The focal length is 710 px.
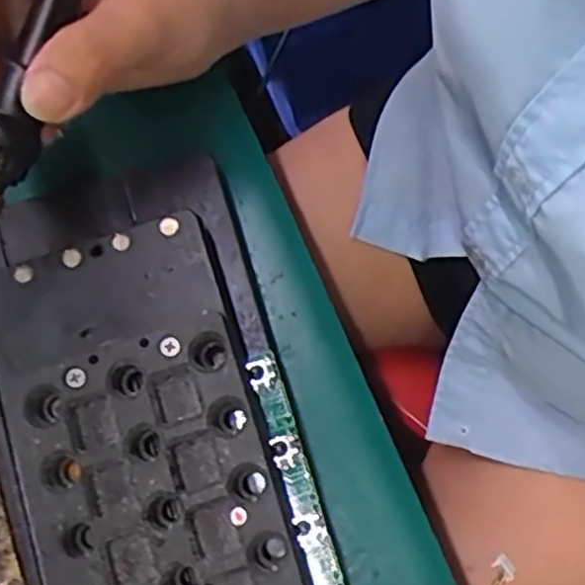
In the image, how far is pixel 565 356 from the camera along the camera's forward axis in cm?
37.6

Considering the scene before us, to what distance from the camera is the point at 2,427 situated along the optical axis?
0.923 feet

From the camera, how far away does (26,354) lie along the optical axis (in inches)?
10.96

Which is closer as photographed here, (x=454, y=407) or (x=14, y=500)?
(x=14, y=500)

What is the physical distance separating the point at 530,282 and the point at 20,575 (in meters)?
0.250

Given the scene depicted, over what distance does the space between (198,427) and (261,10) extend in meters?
0.185

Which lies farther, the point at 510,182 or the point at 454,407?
the point at 454,407

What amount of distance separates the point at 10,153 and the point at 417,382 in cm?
42.3

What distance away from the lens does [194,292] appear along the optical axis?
0.275 meters

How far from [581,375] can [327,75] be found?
43.8 cm

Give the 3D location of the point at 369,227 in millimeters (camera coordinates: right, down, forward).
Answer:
(50, -41, 460)

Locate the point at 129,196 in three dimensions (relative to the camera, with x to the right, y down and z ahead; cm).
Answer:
(-6.6, -3.9, 30.7)

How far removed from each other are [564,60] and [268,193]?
0.461 feet

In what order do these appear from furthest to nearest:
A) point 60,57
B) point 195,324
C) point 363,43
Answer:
point 363,43, point 195,324, point 60,57

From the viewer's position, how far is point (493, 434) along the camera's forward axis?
1.468 feet

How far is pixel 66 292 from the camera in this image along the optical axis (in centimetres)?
28.2

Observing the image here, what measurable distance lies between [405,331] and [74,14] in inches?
12.73

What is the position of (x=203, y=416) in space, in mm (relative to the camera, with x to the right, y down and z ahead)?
(-32, 45, 260)

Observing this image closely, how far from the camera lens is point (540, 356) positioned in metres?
0.393

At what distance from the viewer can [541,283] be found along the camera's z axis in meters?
0.331

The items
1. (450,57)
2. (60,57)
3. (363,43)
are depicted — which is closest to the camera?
(60,57)

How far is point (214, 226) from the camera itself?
295mm
